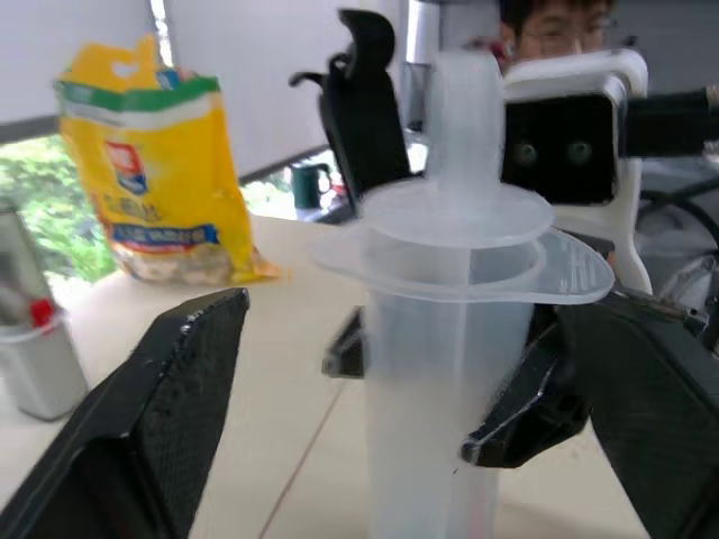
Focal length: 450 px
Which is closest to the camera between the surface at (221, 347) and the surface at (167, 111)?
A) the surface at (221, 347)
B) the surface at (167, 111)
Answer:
A
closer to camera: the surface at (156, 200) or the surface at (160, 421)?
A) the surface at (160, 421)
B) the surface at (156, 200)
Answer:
A
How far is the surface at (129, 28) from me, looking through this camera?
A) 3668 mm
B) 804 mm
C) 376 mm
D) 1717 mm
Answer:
B
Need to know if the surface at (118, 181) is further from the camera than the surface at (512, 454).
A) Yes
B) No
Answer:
A
